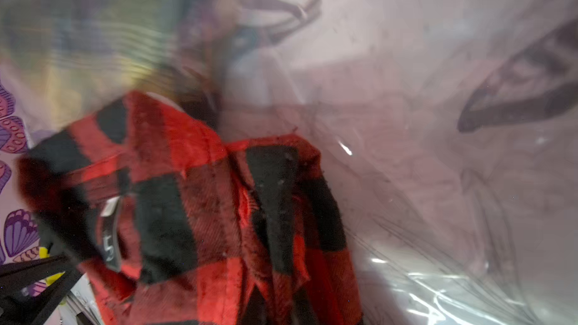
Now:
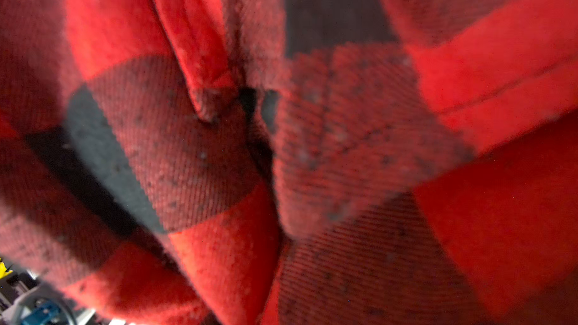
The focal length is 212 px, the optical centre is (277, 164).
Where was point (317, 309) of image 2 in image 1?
moved
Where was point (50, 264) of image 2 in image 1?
moved
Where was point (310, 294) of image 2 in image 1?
moved
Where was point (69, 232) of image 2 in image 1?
moved
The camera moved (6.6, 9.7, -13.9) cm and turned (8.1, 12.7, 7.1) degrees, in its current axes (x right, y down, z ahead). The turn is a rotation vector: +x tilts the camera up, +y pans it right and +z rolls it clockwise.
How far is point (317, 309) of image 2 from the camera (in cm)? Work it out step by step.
Match in image 1: it moved, so can't triangulate
Depth ≈ 5.0 cm
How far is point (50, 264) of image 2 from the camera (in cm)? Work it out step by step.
Match in image 1: it moved, so can't triangulate
Depth ≈ 5.7 cm
